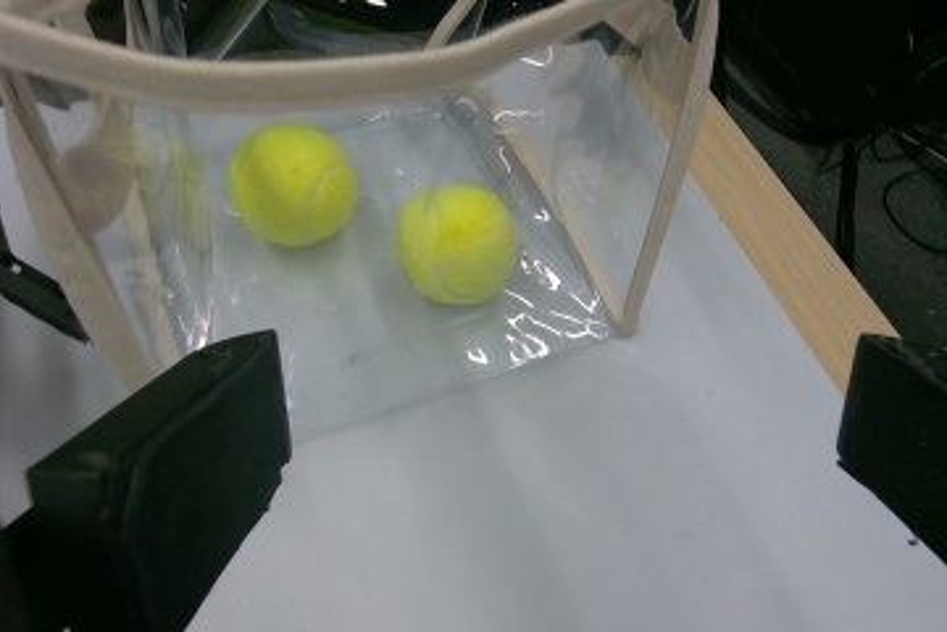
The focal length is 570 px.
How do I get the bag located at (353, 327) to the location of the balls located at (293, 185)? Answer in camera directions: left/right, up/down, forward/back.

left 0.026 metres, up 0.075 metres, back 0.021 metres

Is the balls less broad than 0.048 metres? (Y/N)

N

